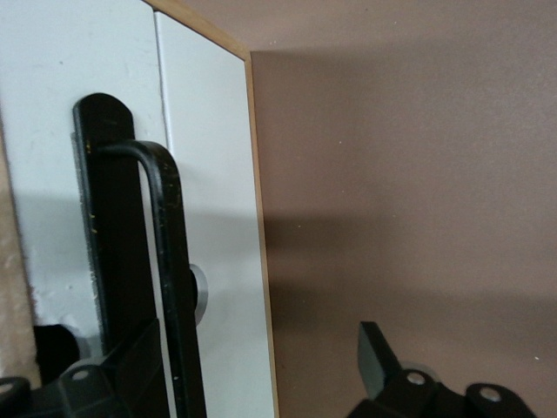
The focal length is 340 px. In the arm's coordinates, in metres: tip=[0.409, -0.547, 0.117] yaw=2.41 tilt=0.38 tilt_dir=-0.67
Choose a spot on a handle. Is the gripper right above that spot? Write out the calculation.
Handle: at (170, 287)
Going straight down, the gripper lands at: (325, 271)
Gap right in the image ≈ -0.023 m
Gap up in the image ≈ 0.035 m, ignoring height (the point only appears below the landing spot because of the viewpoint)
Image right, in the arm's axes = (cos(yaw), sin(yaw)) = (cos(2.41), sin(2.41)) = (-0.744, 0.668)
Image up, in the arm's axes = (-sin(yaw), cos(yaw)) = (-0.668, -0.744)
Move = gap right × image right + gap up × image up = -0.023 × (-0.744, 0.668) + 0.035 × (-0.668, -0.744) = (-0.006, -0.041) m
Goal = tip + move = (0.409, -0.547) + (-0.006, -0.041) = (0.403, -0.588) m
Length of the move = √((-0.006)² + (-0.041)²) = 0.041 m
Lined up (within 0.02 m)? 0.041 ≥ 0.02, so no
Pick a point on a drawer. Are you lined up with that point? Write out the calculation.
Drawer: at (209, 218)
Going straight down, the gripper lands at: (325, 271)
Gap right in the image ≈ -0.055 m
Gap up in the image ≈ 0.053 m
Image right, in the arm's axes = (cos(yaw), sin(yaw)) = (cos(2.41), sin(2.41)) = (-0.744, 0.668)
Image up, in the arm's axes = (-sin(yaw), cos(yaw)) = (-0.668, -0.744)
Move = gap right × image right + gap up × image up = -0.055 × (-0.744, 0.668) + 0.053 × (-0.668, -0.744) = (0.006, -0.076) m
Goal = tip + move = (0.409, -0.547) + (0.006, -0.076) = (0.415, -0.623) m
Length of the move = √(0.006² + (-0.076)²) = 0.076 m
Lined up (within 0.02 m)? 0.076 ≥ 0.02, so no
